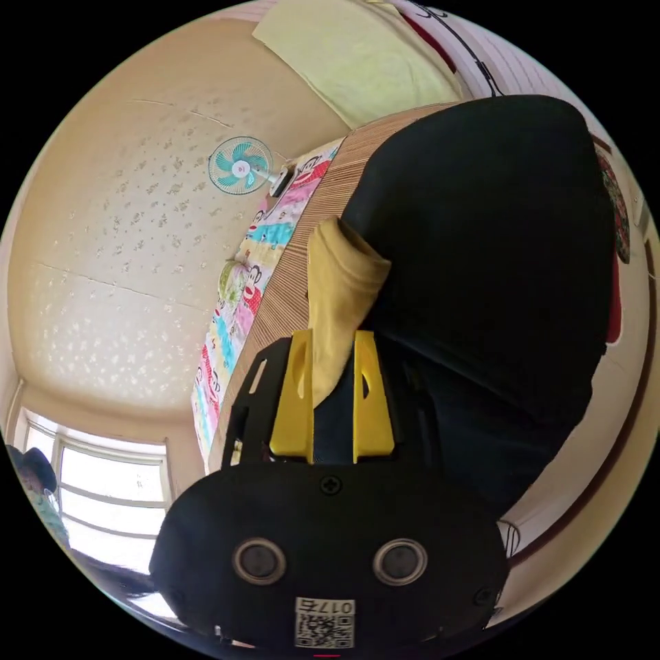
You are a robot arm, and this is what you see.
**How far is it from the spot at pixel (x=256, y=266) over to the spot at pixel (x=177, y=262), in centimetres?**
The distance is about 64.5cm.

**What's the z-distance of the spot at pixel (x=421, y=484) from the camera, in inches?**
Estimated at 1.7in.

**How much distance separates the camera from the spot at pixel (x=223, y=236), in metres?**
The spot at pixel (x=223, y=236) sits about 1.002m away.

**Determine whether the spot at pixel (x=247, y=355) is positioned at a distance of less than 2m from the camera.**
yes

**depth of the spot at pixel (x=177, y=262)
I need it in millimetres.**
Depth: 922mm.

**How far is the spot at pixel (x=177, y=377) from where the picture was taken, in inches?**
Maybe 51.8in.

